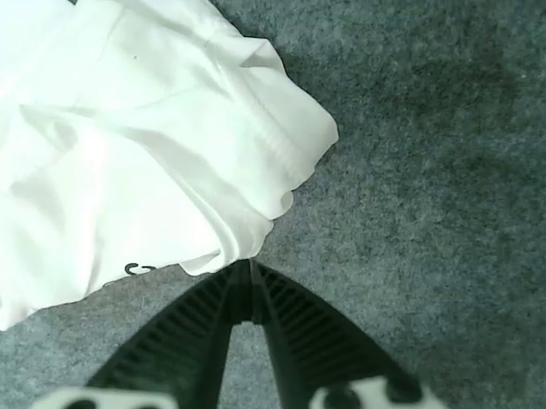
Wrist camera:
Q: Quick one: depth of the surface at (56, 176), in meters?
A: 0.169
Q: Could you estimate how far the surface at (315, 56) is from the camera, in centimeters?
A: 18.9
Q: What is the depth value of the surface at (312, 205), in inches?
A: 8.2
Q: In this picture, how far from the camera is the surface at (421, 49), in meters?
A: 0.187
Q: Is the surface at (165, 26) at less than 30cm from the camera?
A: Yes
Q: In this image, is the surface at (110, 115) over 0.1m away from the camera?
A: Yes
